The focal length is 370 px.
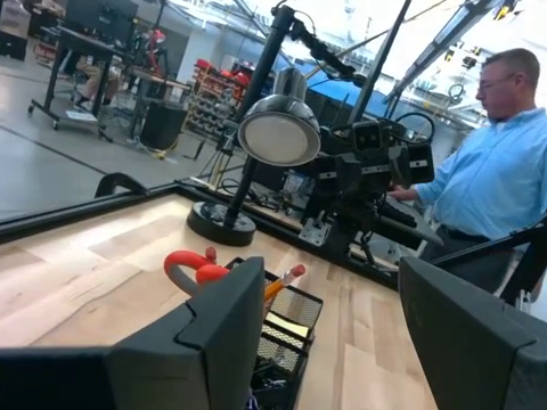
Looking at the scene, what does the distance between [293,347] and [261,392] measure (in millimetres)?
96

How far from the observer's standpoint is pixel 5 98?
3.619 m

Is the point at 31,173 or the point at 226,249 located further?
the point at 31,173

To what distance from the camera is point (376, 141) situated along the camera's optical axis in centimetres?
57.6

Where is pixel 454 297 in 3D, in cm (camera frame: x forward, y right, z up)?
(7.5, 3.8, -2.0)

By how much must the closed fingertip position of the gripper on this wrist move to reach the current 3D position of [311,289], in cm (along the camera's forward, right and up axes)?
(47.1, 4.3, -11.4)

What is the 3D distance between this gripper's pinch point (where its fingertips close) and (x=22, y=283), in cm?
36.9

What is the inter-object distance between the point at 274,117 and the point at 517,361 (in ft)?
1.706

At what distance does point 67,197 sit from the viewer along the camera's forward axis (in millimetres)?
2282

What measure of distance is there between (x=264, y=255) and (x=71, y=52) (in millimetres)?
4124

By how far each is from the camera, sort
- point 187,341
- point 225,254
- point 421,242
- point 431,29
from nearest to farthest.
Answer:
point 187,341 < point 225,254 < point 421,242 < point 431,29

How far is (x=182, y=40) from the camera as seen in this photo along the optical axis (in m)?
4.331

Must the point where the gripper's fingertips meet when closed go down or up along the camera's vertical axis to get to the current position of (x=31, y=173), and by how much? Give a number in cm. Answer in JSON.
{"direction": "up", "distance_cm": 21.5}

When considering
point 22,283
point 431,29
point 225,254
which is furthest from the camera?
point 431,29

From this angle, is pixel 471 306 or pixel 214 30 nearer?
pixel 471 306

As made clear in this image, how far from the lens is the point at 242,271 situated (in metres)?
0.095

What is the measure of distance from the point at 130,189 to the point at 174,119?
3.468 meters

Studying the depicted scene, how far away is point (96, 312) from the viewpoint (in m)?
0.363

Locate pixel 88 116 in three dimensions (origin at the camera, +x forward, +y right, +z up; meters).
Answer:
(3.781, -1.827, 0.875)

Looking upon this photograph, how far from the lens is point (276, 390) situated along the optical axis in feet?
1.092

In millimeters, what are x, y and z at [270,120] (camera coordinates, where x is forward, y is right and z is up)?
(553, -3, 126)

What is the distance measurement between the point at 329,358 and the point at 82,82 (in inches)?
172.30

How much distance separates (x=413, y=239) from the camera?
1.019 meters

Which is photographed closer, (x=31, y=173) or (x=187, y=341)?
(x=187, y=341)

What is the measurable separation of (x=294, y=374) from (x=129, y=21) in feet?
14.121

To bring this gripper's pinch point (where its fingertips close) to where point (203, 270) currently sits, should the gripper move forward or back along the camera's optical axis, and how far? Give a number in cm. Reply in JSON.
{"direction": "forward", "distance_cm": 12.5}

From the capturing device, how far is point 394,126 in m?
0.571
